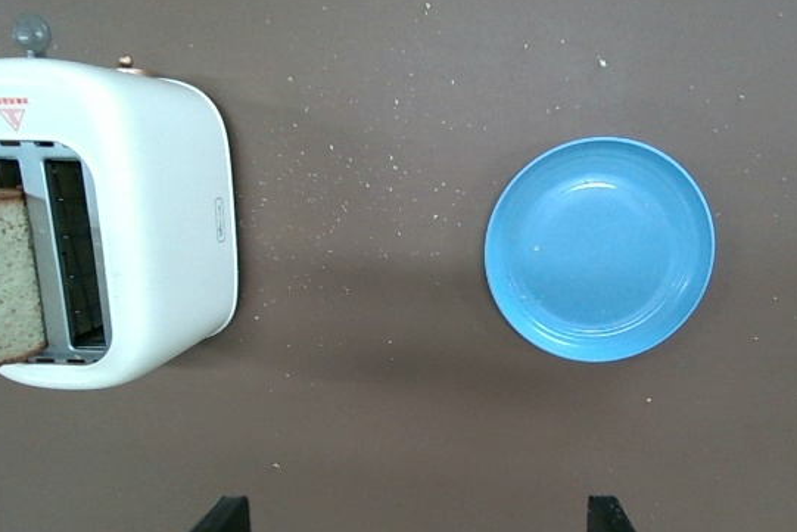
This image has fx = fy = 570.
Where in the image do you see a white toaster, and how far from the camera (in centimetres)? column 151, row 211, 38.5 cm
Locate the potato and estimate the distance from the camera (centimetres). I don't see the potato anywhere in the frame.
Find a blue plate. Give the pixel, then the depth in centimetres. column 600, row 249, 51.2 cm
